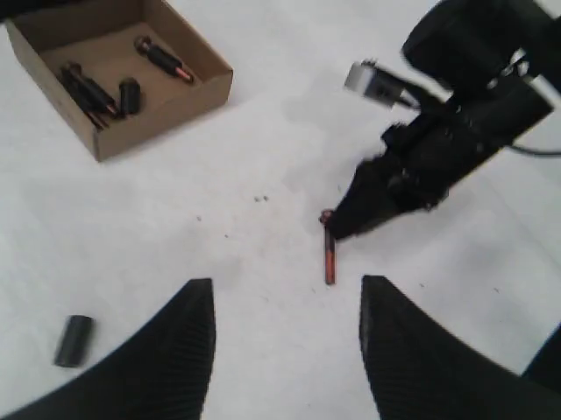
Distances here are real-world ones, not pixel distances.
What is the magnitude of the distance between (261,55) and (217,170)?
179 millimetres

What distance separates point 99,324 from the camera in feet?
1.075

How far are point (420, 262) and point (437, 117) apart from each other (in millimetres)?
174

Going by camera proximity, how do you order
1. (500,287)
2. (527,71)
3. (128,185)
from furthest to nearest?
1. (500,287)
2. (128,185)
3. (527,71)

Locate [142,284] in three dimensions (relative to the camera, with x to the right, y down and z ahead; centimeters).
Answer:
(-11.2, 7.5, 35.0)

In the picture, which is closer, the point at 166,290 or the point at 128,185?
the point at 166,290

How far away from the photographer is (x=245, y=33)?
535 mm

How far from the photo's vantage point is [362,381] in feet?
1.176

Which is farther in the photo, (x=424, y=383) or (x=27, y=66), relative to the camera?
(x=27, y=66)

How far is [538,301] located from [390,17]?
0.420 metres

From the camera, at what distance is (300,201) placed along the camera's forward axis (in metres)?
0.430

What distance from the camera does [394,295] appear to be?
101mm

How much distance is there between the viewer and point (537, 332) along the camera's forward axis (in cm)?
42.8

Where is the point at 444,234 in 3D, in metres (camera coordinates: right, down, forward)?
(0.172, 0.045, 0.456)

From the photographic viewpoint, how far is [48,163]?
38.3 cm

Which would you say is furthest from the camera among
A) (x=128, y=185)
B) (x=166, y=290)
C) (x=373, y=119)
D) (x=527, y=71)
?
(x=373, y=119)

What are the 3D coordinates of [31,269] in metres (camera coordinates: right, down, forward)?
(-0.191, 0.060, 0.335)

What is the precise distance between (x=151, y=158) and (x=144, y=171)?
0.015 metres

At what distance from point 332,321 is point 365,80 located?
0.669ft

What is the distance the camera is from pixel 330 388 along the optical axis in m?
0.349

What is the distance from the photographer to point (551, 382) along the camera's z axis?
0.406 metres

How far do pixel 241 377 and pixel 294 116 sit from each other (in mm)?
276
